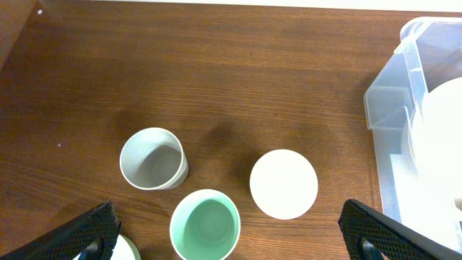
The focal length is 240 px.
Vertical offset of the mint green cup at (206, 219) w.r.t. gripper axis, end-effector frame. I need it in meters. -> 0.187 down
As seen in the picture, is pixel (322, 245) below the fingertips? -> yes
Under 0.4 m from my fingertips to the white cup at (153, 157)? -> yes
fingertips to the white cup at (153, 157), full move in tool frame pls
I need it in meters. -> 0.118 left; 0.121 down; 0.231 forward
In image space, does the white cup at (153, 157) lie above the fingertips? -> yes
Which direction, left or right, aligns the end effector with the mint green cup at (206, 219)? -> left
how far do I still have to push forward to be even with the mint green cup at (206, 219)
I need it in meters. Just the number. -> 0.172
